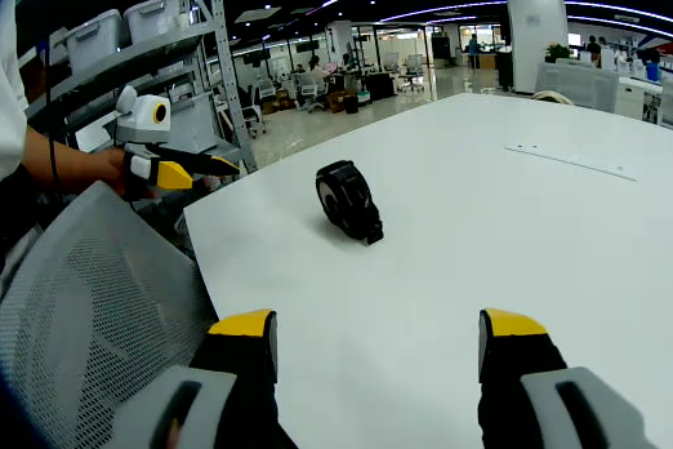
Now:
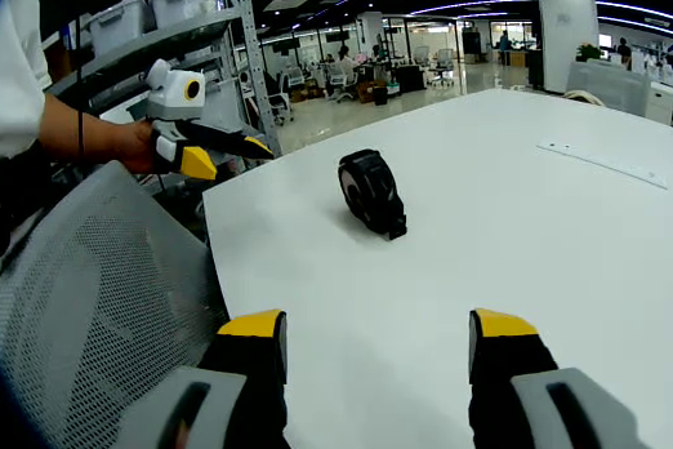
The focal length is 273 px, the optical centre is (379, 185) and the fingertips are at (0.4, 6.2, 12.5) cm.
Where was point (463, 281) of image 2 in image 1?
[442, 281]
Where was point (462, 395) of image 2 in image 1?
[470, 394]
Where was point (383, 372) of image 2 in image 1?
[373, 371]
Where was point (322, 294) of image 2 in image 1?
[308, 300]
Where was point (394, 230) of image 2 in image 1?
[372, 236]
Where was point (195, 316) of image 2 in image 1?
[187, 331]
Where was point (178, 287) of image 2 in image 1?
[169, 303]
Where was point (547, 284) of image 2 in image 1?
[524, 280]
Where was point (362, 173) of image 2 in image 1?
[339, 184]
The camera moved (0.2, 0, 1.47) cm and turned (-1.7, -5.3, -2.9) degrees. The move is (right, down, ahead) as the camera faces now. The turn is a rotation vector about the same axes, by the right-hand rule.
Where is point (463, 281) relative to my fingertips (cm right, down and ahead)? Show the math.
Same point in image 1: (442, 281)
Lens distortion: small
Corrected for the turn = (442, 281) rotated by (1.7, 5.3, 2.9) degrees = (464, 278)
Shift in y = 278 - 281 = -3 px, too small to triangulate
Depth by eye ≈ 23.4 cm
Right of the camera ≈ 7.8 cm
Down from the camera ≈ 9.0 cm
Offset = (right, down, depth) - fingertips = (7.8, 9.0, 23.4) - (0.4, 6.2, 12.5) = (7.4, 2.8, 10.9) cm
If I closed now, would that point be between the fingertips? no
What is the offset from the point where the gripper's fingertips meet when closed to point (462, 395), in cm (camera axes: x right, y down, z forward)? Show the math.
Same point in image 1: (470, 394)
Lens distortion: too large to triangulate
Depth by eye ≈ 13.9 cm
Right of the camera ≈ 5.7 cm
Down from the camera ≈ 14.4 cm
Offset = (right, down, depth) - fingertips = (5.7, 14.4, 13.9) - (0.4, 6.2, 12.5) = (5.3, 8.2, 1.4) cm
If I closed now, would that point be between the fingertips? no
